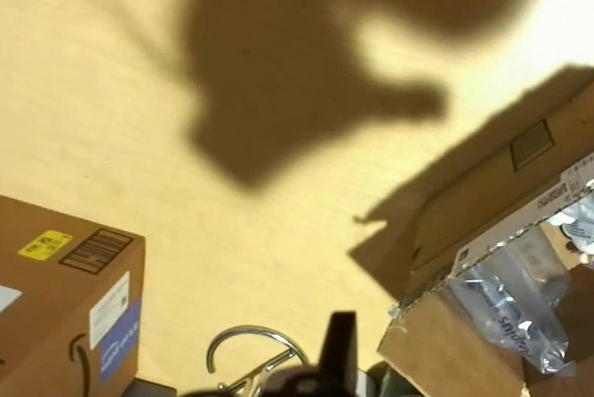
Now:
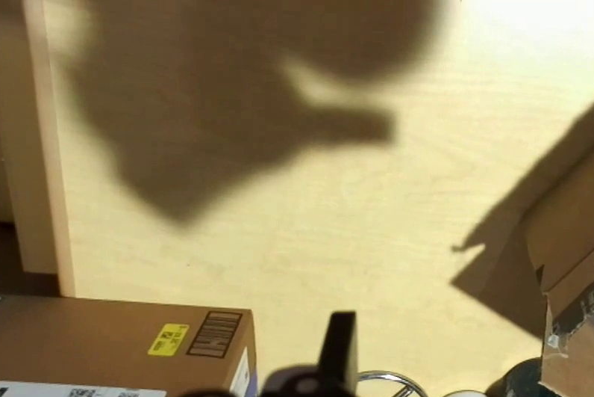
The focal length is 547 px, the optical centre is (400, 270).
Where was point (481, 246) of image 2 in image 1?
[383, 222]
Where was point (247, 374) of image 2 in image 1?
[125, 299]
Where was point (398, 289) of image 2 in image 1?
[296, 249]
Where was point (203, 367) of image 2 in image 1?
[72, 279]
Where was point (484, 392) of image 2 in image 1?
[366, 372]
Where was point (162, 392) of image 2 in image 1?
[17, 293]
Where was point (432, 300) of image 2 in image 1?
[327, 267]
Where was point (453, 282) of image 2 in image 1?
[350, 253]
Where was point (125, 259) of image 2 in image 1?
[22, 155]
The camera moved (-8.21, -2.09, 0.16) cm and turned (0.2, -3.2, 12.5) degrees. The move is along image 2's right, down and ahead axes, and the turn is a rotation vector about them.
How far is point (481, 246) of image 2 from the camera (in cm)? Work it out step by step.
In image 1: (383, 222)
Lens distortion: small
With the camera's turn undone = (383, 222) rotated by (-0.2, 3.2, -12.5) degrees = (404, 225)
Parallax in x = 404 - 481 = -77 px
Pixels from centre = 404 - 400 = 4 px
Depth = (focal length * move right - pixels from centre * move ahead) / parallax = (547 * (-8.21) - 4 * 0.16) / (-77) = (-4490.87 - 0.64) / (-77) = -4491.51 / (-77) = 58.3 cm
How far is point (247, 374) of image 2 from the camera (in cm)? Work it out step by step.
In image 1: (125, 299)
Lens distortion: small
With the camera's turn undone = (125, 299) rotated by (-0.2, 3.2, -12.5) degrees = (174, 354)
Parallax in x = 174 - 247 = -73 px
Pixels from centre = 174 - 400 = -226 px
Depth = (focal length * move right - pixels from centre * move ahead) / parallax = (547 * (-8.21) - (-226) * 0.16) / (-73) = (-4490.87 - (-36.16)) / (-73) = -4454.71 / (-73) = 61.0 cm
